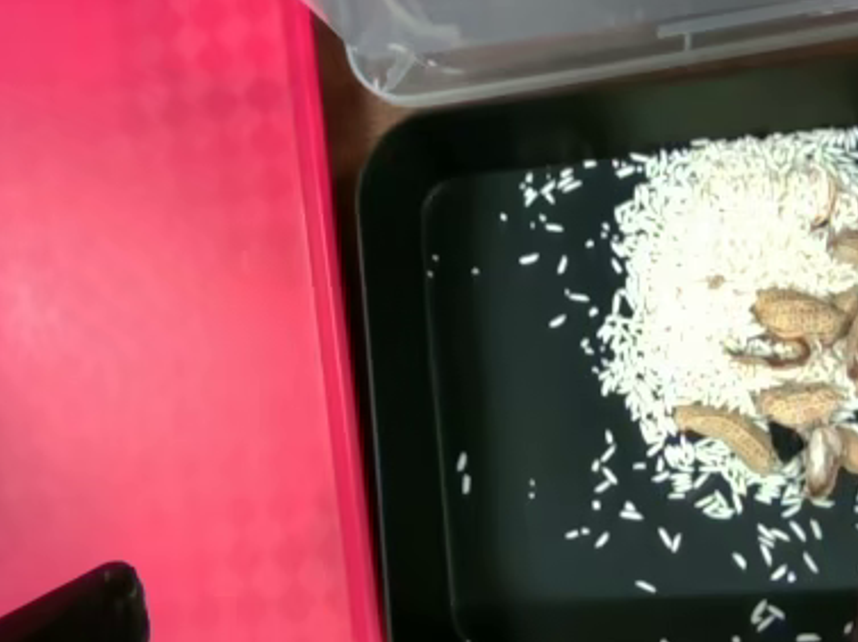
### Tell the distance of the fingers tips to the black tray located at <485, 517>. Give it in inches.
6.2

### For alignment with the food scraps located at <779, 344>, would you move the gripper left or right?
right

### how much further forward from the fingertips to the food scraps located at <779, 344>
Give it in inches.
5.5

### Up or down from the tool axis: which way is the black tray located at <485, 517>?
down

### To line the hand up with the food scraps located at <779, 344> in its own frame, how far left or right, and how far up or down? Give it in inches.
3.5 to the right; 1.2 down

